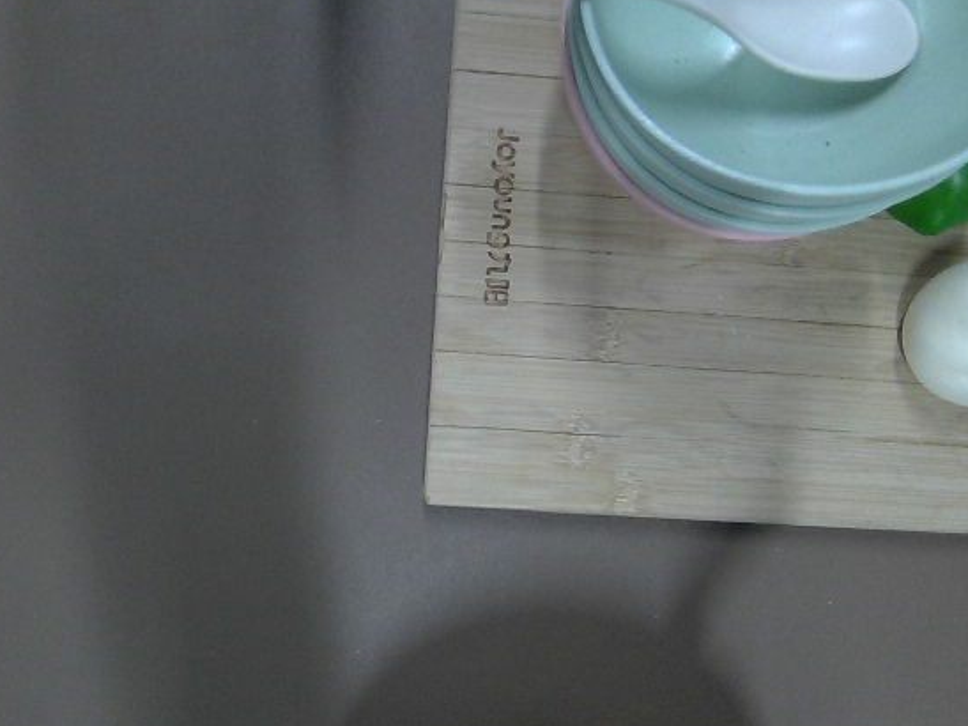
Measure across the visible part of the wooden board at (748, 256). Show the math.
Actual span: about 20.9 cm
Edge pixels: (440, 237), (940, 269)
Span in pixels = sqrt((940 - 440)^2 + (269 - 237)^2) = 501 px
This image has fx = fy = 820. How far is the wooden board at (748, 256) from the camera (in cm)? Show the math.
Distance = focal length * actual span / span in pixels = 820 * 20.9 / 501 = 34.2 cm
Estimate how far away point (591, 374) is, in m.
0.337
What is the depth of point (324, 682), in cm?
35.8
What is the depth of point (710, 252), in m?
0.336
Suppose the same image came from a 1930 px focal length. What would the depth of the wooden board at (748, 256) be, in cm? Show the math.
Distance = focal length * actual span / span in pixels = 1930 * 20.9 / 501 = 80.5 cm
